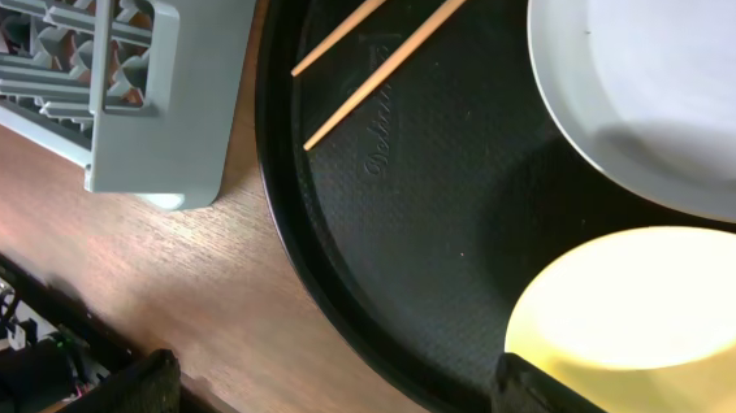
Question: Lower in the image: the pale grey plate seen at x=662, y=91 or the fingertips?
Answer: The fingertips are lower in the image.

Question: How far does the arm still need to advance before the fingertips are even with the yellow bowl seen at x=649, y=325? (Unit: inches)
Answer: I'd say 3.7 inches.

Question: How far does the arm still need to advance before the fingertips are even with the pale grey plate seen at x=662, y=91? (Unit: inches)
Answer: I'd say 5.0 inches.

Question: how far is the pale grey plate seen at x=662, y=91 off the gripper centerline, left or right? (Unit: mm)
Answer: It comes to 151 millimetres to the right.

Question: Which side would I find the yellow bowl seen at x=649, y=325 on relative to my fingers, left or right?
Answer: Looks like right.

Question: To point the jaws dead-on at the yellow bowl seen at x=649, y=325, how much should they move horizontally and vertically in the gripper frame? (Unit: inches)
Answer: Move the gripper 6.1 inches to the right and 2.4 inches down.

